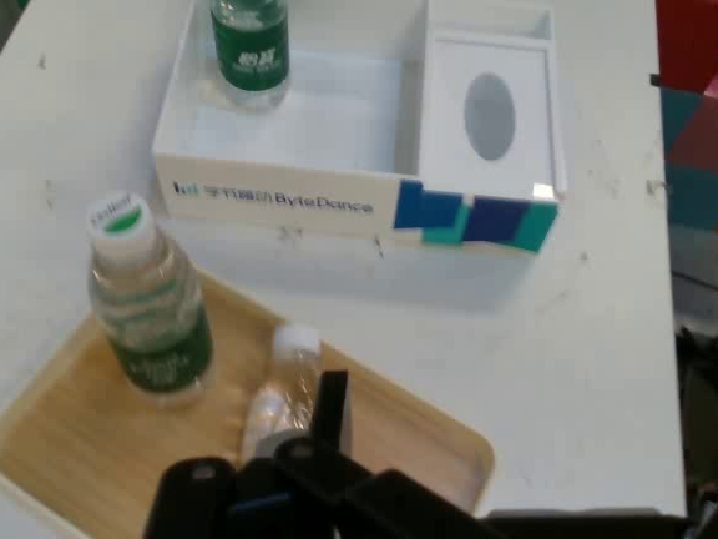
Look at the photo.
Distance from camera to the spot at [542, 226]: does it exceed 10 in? Yep.
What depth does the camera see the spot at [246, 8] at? 22 in.
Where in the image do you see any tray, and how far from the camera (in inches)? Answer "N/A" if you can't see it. [52, 439], 20 in
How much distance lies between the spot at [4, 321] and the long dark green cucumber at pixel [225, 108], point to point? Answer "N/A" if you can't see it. N/A
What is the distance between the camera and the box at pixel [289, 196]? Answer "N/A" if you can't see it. 22 in.
